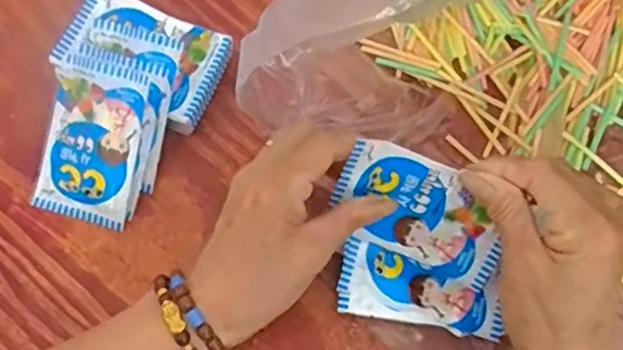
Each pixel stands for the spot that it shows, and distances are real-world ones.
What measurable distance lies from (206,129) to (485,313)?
222 mm

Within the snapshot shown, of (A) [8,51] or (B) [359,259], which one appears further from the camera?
(A) [8,51]

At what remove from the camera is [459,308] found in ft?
1.280

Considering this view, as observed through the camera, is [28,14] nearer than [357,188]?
No

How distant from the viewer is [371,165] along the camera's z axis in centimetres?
36.5

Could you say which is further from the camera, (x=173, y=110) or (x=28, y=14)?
(x=28, y=14)

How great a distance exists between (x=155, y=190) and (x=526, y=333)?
9.97 inches

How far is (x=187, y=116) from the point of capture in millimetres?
422

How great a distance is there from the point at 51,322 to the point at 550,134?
0.353m

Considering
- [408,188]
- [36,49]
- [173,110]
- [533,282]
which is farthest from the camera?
[36,49]

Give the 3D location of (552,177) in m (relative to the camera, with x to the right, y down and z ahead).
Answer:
(0.122, 0.001, 0.318)

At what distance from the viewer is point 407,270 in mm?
394

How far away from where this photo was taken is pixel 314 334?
0.399 meters

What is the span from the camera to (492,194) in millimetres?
336

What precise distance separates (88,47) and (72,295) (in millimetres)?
162

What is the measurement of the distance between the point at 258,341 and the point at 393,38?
0.237 m

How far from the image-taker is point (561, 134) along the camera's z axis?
438mm

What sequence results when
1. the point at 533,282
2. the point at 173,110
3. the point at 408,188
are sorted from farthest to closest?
the point at 173,110 → the point at 408,188 → the point at 533,282

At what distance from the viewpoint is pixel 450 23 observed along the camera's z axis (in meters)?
0.460

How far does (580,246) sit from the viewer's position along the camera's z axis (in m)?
0.299

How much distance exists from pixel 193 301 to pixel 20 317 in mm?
143

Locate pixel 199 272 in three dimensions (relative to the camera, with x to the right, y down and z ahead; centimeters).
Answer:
(-6.1, 5.2, 34.1)

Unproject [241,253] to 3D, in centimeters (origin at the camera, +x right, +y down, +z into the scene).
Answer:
(-3.6, 4.1, 32.6)
